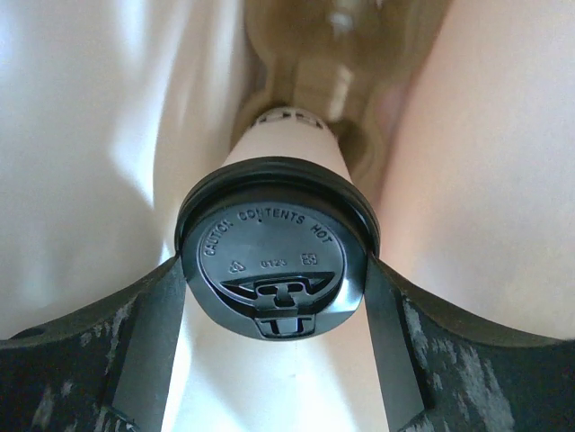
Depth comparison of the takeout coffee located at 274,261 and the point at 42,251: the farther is the point at 42,251.
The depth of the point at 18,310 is 24 cm.
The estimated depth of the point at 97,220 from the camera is 23 cm.
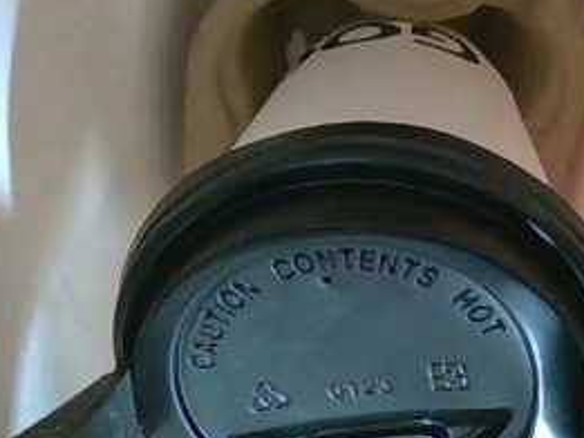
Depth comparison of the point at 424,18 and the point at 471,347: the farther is the point at 424,18.
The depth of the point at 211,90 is 24 cm.
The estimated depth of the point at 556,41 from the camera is 23 cm.
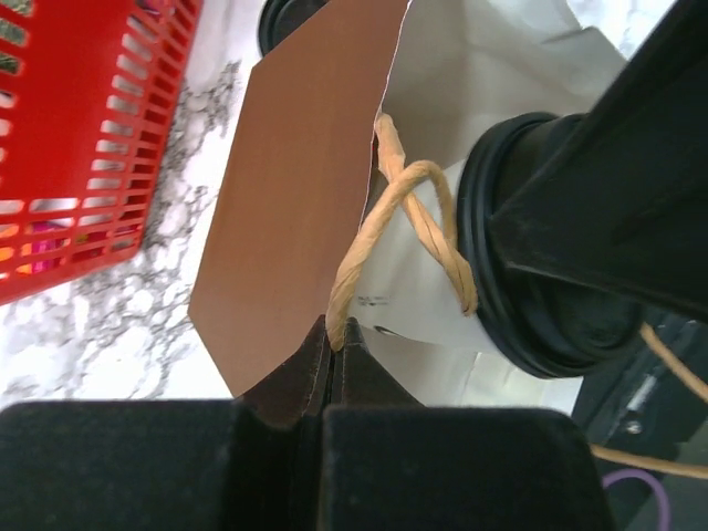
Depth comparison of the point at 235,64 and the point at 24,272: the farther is the point at 235,64.
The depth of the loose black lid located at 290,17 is 37 cm.
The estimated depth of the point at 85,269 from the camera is 35 cm.
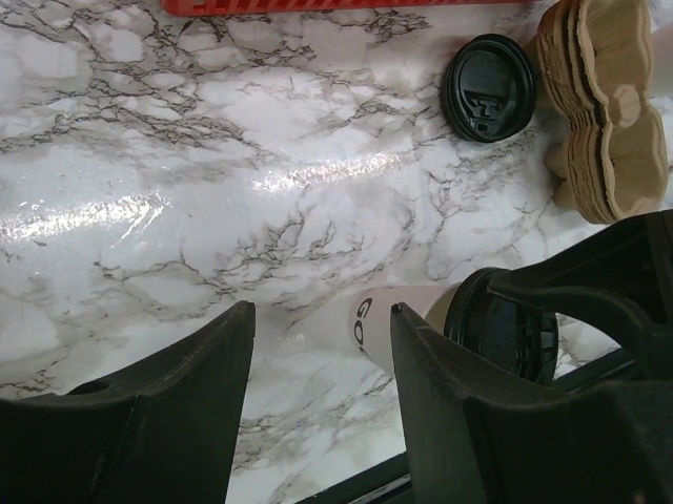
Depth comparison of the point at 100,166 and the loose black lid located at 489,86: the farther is the loose black lid located at 489,86.
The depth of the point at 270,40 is 31 cm.
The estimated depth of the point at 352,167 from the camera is 34 cm.
